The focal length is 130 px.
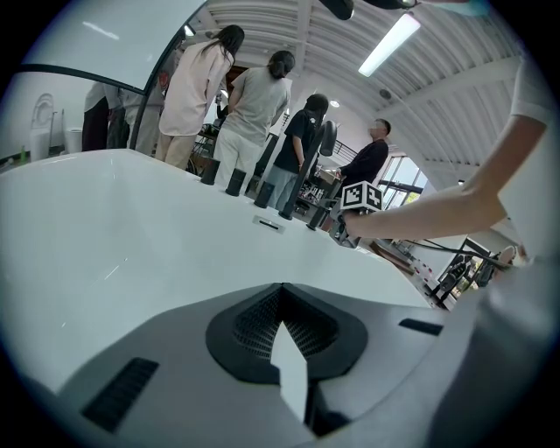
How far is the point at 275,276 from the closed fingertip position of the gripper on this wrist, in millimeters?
381

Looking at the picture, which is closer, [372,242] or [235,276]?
[235,276]

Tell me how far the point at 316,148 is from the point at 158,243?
2.067 feet

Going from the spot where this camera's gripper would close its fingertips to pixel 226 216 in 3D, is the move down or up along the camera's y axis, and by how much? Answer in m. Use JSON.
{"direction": "up", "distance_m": 0.069}

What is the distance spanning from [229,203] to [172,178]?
21.6 centimetres

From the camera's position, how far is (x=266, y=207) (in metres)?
0.44

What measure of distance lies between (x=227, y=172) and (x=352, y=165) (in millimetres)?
1164

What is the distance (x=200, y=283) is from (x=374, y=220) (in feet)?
1.91

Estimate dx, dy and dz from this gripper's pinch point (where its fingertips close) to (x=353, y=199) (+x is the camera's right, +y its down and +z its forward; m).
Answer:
(0.164, -0.104, 0.173)

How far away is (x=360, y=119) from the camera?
2.35 metres

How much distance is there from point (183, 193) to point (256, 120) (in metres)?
0.69

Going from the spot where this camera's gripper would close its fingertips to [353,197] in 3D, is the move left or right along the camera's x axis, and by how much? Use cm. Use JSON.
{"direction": "right", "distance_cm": 16.6}

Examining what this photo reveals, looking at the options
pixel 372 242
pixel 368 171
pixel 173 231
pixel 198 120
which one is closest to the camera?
pixel 173 231

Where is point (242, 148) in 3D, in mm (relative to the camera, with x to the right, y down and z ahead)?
(-255, -505, 824)

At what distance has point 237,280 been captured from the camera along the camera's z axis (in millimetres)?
447

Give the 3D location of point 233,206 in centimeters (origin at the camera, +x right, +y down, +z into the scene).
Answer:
(-14.6, -4.9, 39.8)

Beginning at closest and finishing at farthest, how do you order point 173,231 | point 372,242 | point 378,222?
point 378,222 < point 173,231 < point 372,242

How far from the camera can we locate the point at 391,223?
0.698ft

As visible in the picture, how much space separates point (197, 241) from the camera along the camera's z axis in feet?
1.34

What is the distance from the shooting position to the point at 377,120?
40.25 inches

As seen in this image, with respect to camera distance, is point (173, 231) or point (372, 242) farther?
point (372, 242)

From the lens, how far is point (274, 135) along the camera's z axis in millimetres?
2544

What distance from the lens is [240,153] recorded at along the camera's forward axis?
2.775ft

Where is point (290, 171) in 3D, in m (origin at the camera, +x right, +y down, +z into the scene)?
(0.094, -0.433, 1.086)

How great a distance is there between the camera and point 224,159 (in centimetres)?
85.9

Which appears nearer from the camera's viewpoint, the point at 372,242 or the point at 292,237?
the point at 292,237

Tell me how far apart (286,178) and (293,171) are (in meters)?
0.09
